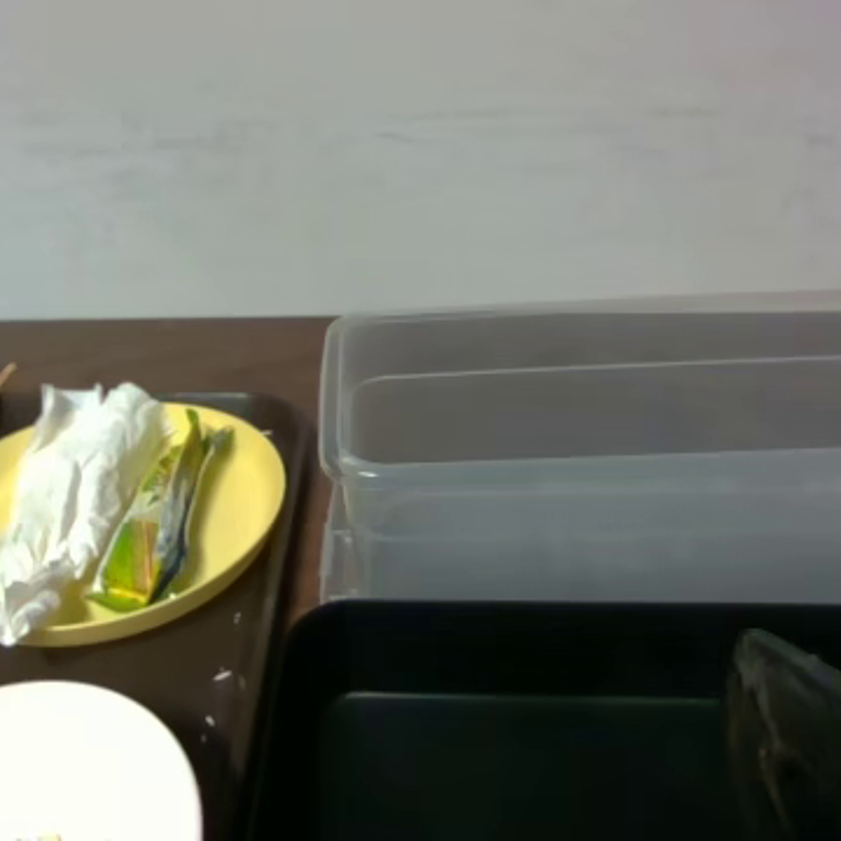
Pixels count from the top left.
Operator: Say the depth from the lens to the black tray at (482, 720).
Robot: 28.0 cm.
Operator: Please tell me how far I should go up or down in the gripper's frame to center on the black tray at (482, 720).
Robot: Down by 14.7 cm.
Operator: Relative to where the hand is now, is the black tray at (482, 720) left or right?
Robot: Right.
